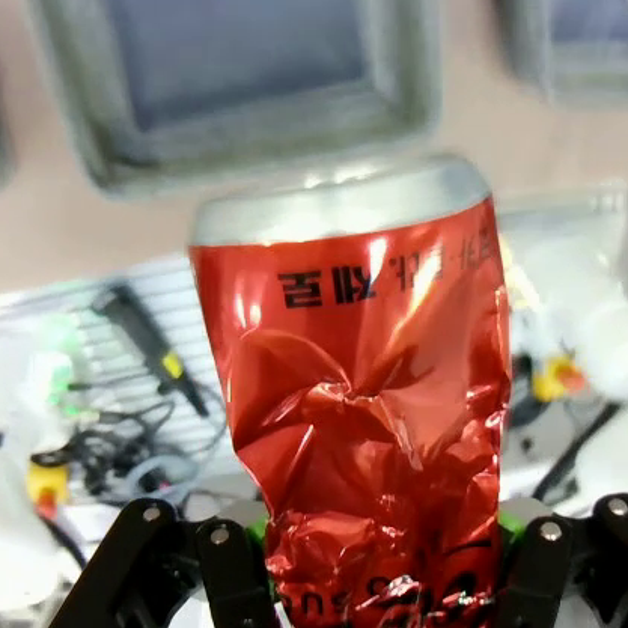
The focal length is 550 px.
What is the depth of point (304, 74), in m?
0.440
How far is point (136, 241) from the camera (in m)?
0.506
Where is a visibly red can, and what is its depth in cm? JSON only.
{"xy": [354, 297], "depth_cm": 8.6}
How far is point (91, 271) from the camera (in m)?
0.514
